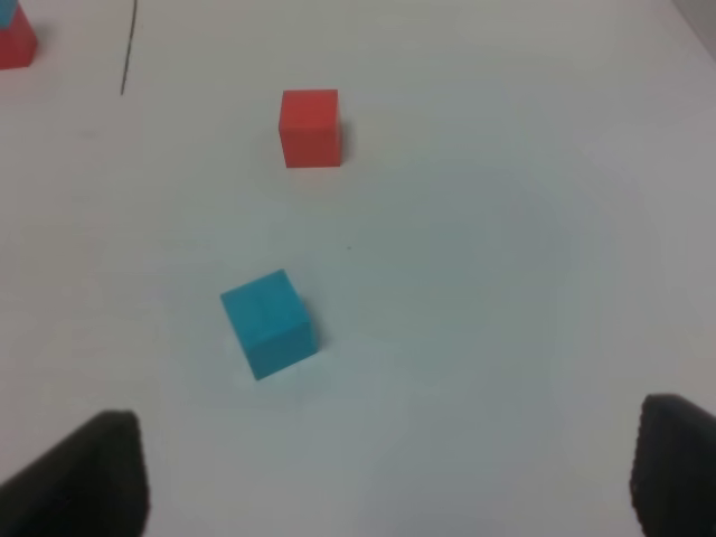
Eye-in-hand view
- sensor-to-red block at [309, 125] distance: 47.2 cm.
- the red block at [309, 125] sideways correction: Left by 2.6 cm.
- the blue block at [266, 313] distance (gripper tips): 26.6 cm.
